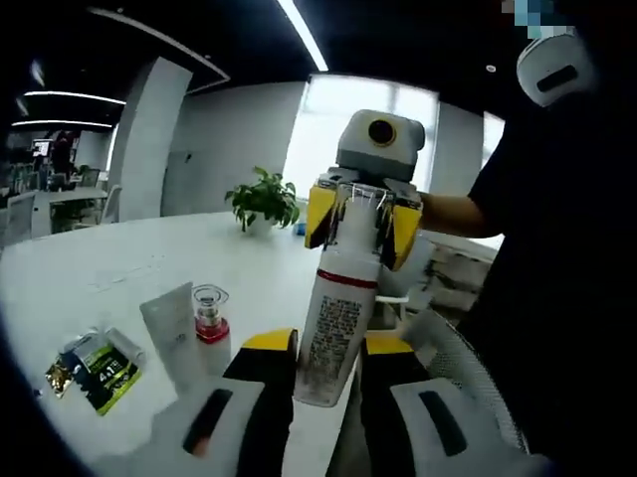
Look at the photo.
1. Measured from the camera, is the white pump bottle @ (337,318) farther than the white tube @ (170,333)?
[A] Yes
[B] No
B
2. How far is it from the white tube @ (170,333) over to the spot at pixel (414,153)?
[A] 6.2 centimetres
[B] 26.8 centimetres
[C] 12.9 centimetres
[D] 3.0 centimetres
B
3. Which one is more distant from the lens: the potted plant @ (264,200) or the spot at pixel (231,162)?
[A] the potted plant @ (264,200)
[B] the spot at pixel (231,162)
B
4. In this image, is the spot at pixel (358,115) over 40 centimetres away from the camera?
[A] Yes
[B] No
B
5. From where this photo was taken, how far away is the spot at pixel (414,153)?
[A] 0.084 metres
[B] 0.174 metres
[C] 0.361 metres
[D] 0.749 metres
B
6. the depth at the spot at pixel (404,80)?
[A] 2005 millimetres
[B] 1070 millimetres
A
